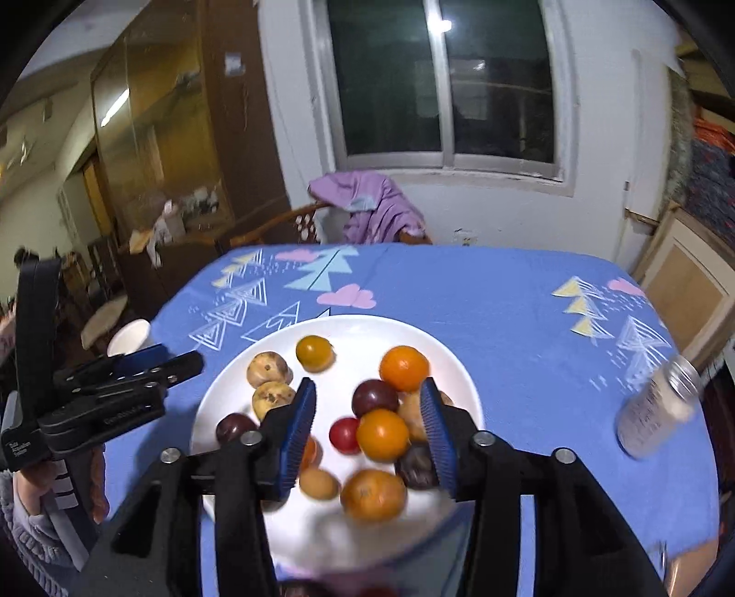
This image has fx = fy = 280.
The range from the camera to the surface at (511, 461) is 2.6 inches.
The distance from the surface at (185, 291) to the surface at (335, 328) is 15.1 inches.
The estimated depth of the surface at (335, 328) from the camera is 12.5 inches.
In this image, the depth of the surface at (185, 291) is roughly 19.2 inches.
